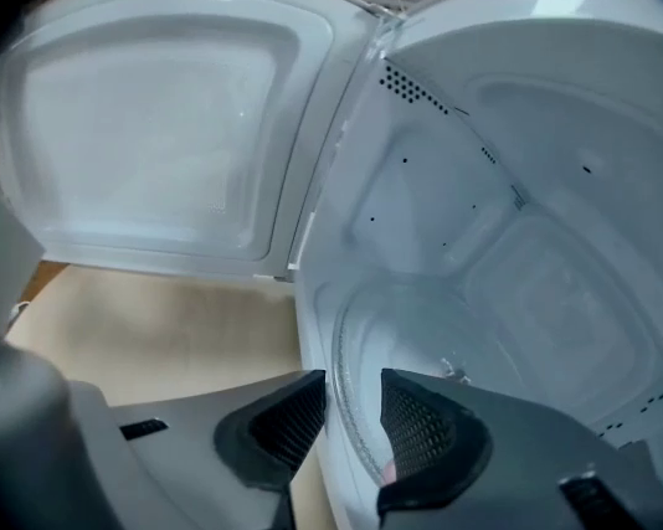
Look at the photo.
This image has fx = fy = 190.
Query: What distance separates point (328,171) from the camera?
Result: Approximately 5.2 inches.
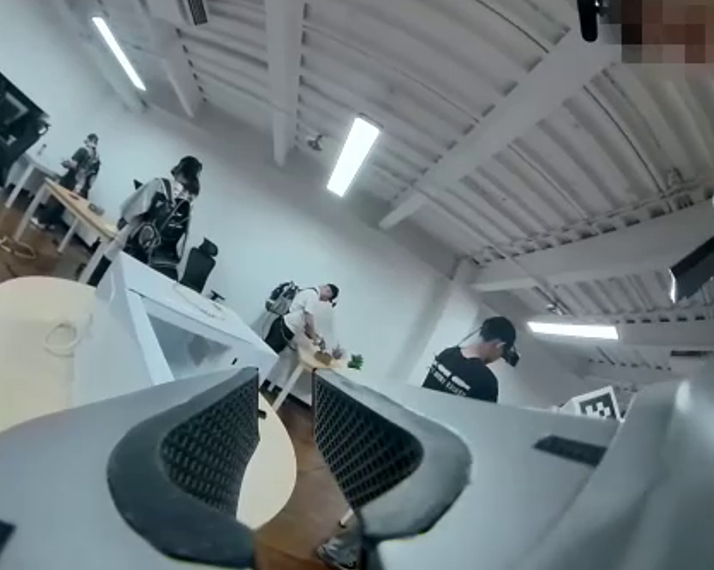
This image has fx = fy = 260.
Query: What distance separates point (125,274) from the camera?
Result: Approximately 15.7 inches.
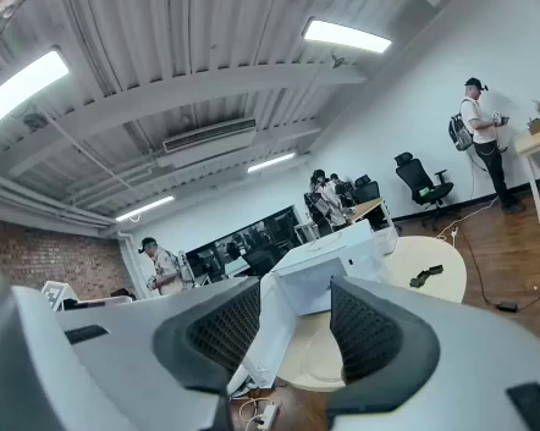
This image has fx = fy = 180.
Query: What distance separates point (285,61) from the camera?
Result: Approximately 74.9 inches.
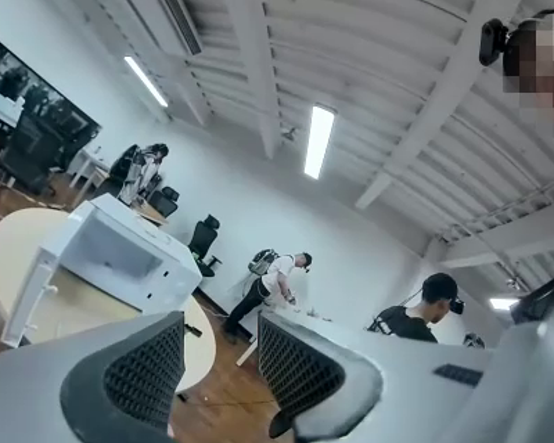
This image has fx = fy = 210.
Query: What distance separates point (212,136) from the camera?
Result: Approximately 150.9 inches.
